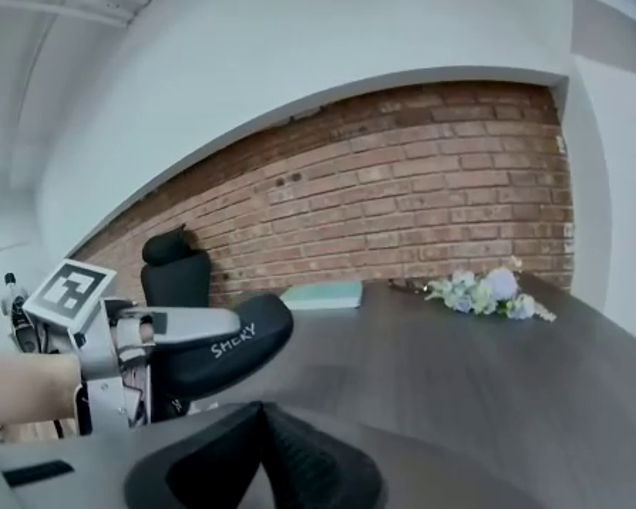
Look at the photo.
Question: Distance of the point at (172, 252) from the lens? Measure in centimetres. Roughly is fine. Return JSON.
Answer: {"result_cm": 90}

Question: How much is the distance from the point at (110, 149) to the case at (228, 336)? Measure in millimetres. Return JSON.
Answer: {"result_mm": 1637}

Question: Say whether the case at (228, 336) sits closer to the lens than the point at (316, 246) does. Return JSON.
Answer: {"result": true}

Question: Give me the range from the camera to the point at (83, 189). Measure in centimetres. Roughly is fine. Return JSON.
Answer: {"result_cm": 109}

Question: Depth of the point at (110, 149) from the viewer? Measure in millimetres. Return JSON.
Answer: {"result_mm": 936}

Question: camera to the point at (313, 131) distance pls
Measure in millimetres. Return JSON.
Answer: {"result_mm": 801}

